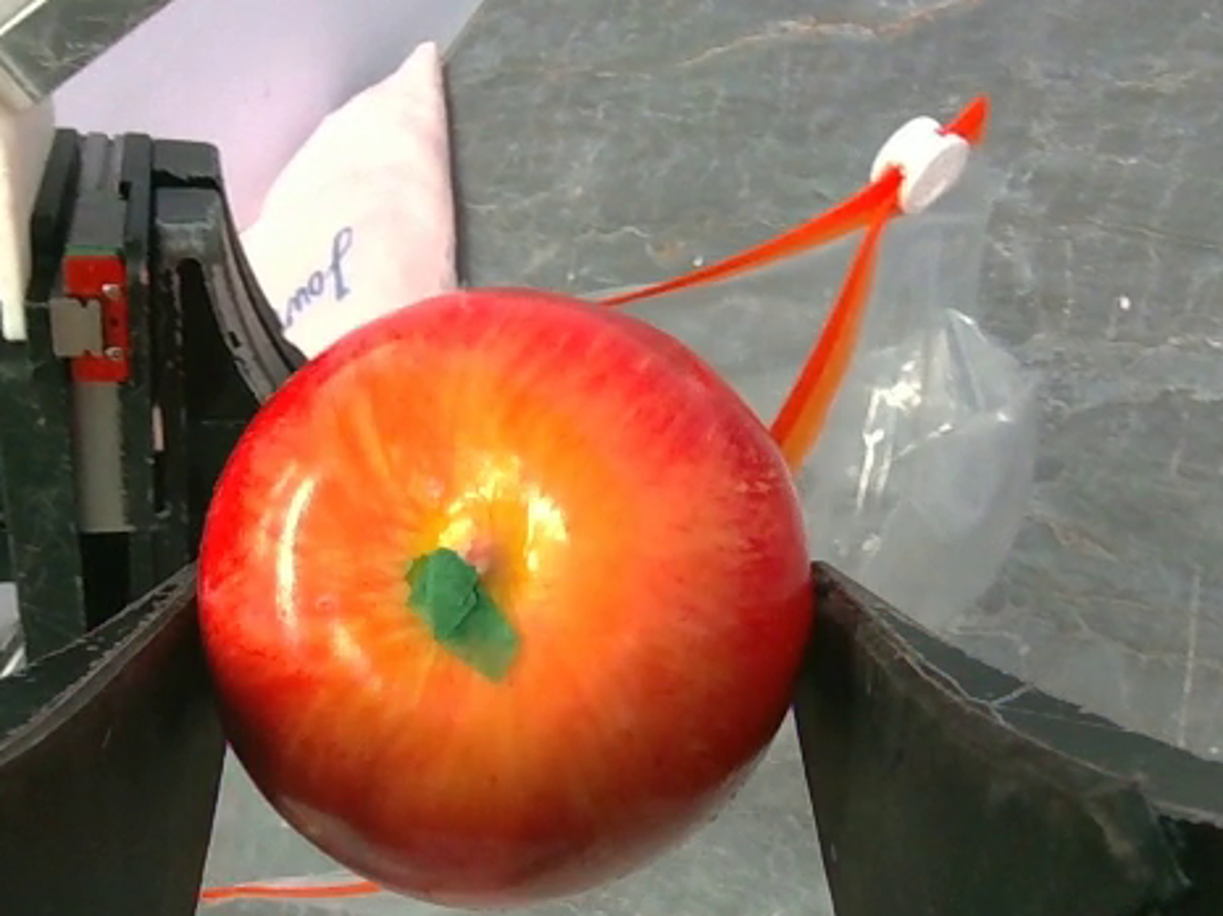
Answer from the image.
For the red fruit, the width is 6.8cm.
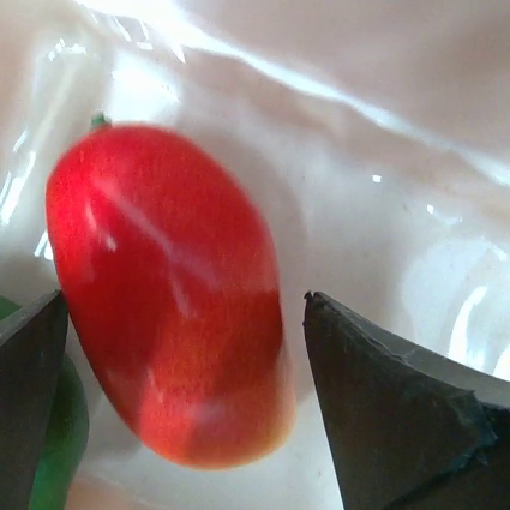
For the glossy red toy fruit, the width is 5.9cm.
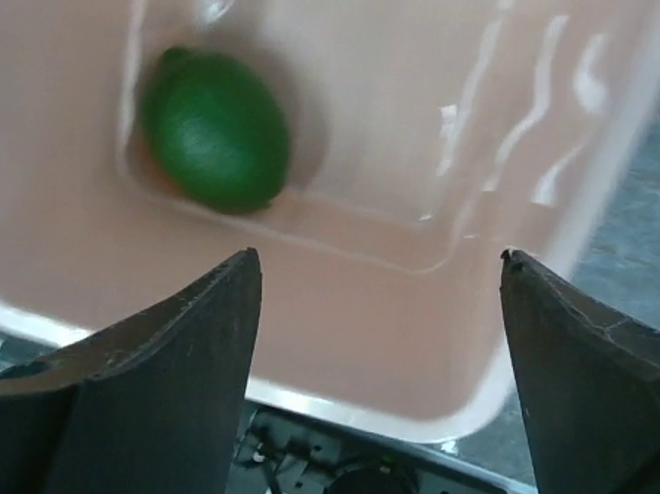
For the green lime, the width is 7.6cm.
